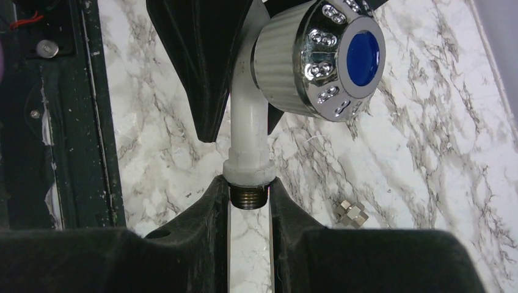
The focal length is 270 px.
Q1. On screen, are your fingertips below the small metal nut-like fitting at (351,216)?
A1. no

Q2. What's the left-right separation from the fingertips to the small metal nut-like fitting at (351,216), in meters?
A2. right by 0.140 m

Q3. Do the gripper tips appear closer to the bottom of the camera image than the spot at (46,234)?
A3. no

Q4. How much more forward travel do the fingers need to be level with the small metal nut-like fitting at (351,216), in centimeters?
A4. 9.2 cm

